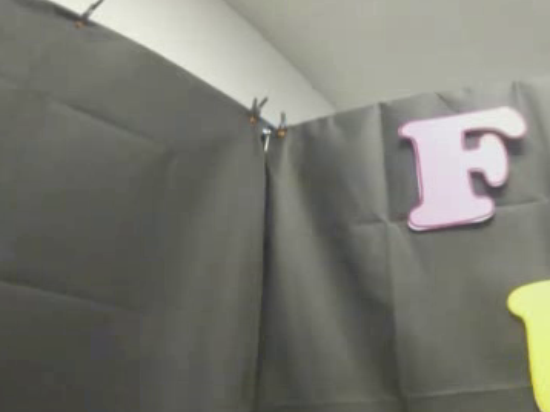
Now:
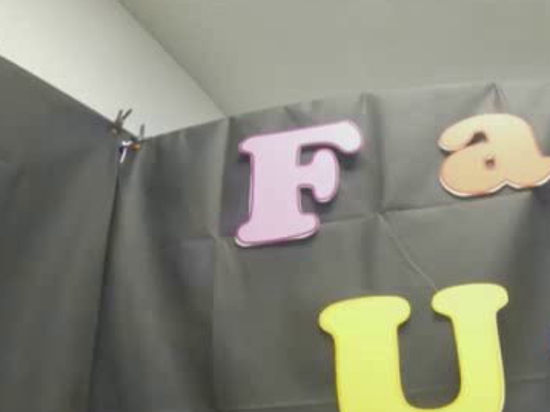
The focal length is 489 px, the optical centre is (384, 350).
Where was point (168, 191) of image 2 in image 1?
[325, 176]
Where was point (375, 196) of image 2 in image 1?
[547, 180]
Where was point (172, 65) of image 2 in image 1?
[283, 62]
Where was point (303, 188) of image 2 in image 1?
[473, 172]
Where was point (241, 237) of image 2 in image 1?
[415, 221]
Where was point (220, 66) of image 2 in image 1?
[335, 63]
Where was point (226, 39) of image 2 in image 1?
[334, 32]
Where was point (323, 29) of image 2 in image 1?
[433, 21]
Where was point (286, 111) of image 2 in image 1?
[439, 97]
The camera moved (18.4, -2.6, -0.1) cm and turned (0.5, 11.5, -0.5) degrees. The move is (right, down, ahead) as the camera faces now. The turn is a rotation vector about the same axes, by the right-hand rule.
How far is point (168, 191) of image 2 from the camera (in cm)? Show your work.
Match in image 1: (325, 176)
Lens distortion: too large to triangulate
Estimated depth ≈ 114.3 cm
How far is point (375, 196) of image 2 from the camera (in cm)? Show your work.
Match in image 1: (547, 180)
Lens distortion: too large to triangulate
Estimated depth ≈ 103.6 cm
